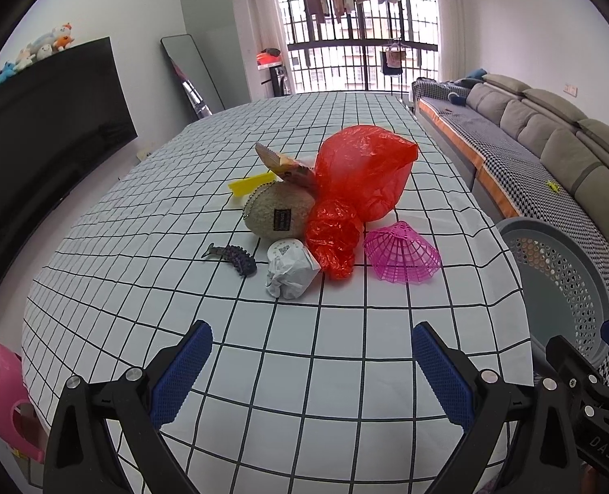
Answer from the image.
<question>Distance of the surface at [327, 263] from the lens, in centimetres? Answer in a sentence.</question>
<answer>In camera coordinates, the surface at [327, 263] has a depth of 21.2 centimetres.</answer>
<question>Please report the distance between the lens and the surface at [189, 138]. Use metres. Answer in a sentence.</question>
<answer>The surface at [189, 138] is at a depth of 0.721 metres.</answer>
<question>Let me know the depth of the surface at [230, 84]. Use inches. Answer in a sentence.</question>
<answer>From the lens, the surface at [230, 84] is about 75.1 inches away.</answer>
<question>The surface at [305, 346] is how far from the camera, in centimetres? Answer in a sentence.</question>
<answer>The camera is separated from the surface at [305, 346] by 18.4 centimetres.</answer>
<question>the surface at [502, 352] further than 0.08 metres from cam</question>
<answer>Yes.</answer>
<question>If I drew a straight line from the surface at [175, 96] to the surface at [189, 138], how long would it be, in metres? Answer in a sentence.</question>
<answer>The estimated distance from the surface at [189, 138] to the surface at [175, 96] is 1.497 metres.</answer>
